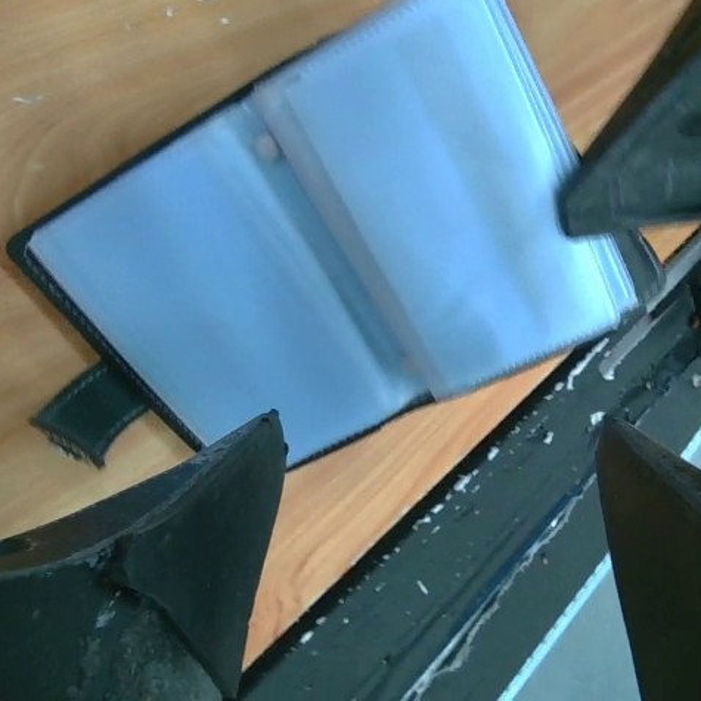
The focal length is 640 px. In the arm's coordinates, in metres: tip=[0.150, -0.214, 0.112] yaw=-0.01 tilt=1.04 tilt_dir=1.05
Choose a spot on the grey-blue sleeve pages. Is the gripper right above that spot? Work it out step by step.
Grey-blue sleeve pages: pixel (328, 259)
Where the gripper would land: (338, 407)
Gap right in the image ≈ -0.008 m
Gap up in the image ≈ 0.041 m
Image right, in the arm's axes = (cos(yaw), sin(yaw)) = (cos(-0.01), sin(-0.01)) = (1.000, -0.010)
Image up, in the arm's axes = (-sin(yaw), cos(yaw)) = (0.010, 1.000)
Move = gap right * image right + gap up * image up = -0.008 * (1.000, -0.010) + 0.041 * (0.010, 1.000) = (-0.008, 0.041) m
Target = tip + move = (0.150, -0.214) + (-0.008, 0.041) = (0.142, -0.173) m
Length of the move = sqrt((-0.008)^2 + 0.041^2) = 0.042 m
Lined up (within 0.02 m)? 0.042 >= 0.02, so no
